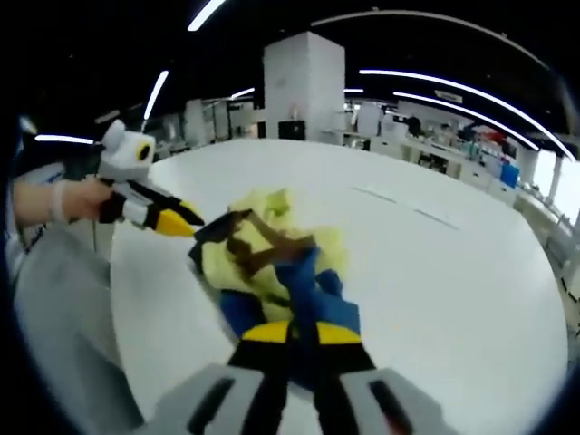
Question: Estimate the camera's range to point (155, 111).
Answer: 137 in

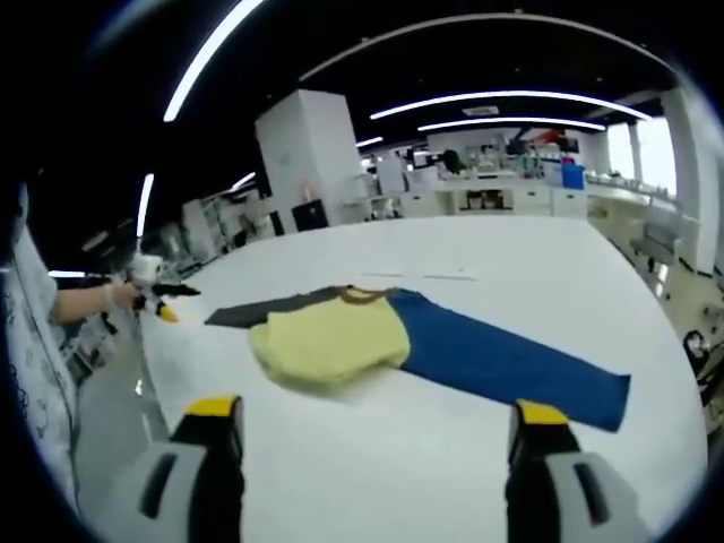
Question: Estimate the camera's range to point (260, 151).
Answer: 113 in

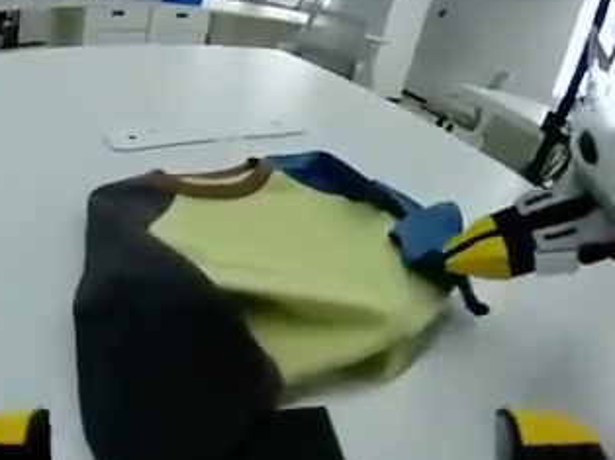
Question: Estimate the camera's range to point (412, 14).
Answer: 161 in

